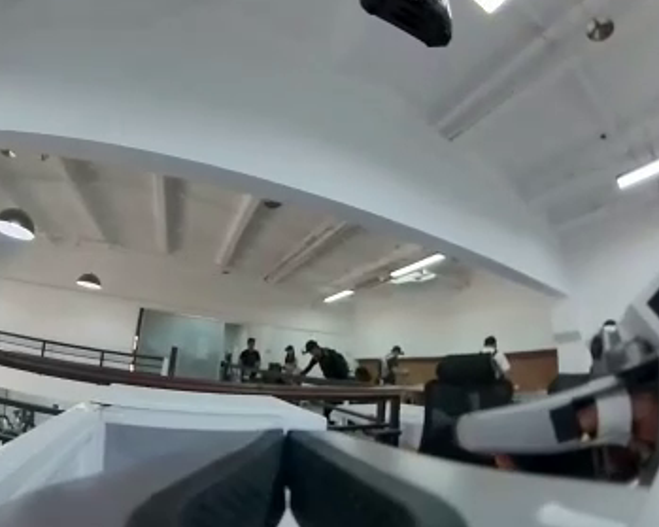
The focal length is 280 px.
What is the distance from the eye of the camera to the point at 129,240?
208.40 inches

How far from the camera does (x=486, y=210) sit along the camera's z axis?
2976 mm

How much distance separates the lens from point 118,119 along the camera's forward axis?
129.3 centimetres

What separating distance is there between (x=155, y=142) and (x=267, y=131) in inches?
28.47

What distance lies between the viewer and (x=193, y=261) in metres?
6.092

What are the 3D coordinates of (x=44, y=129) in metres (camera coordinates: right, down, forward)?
(-1.547, -0.817, 1.050)

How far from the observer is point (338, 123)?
216.8cm

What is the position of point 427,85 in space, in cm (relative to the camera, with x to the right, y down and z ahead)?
(102.1, -176.1, 264.2)

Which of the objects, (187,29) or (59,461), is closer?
(59,461)

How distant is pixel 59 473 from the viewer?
0.571 feet

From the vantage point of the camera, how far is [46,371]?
0.827 meters

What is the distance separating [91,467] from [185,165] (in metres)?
1.565

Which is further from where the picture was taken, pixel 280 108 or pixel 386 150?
pixel 386 150

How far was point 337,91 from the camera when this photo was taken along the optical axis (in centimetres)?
228.7

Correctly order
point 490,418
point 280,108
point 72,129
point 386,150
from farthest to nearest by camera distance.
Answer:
point 386,150 → point 280,108 → point 72,129 → point 490,418

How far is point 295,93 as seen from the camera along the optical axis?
204.2 cm

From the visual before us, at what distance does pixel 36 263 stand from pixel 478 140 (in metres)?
8.041

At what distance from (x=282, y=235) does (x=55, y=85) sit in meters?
4.498

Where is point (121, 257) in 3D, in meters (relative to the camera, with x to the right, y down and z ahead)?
(-4.503, -0.199, 5.215)

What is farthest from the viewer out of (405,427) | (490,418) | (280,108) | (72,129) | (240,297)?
(240,297)

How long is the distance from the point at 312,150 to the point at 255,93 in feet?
1.931

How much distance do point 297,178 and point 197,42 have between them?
1.375 metres
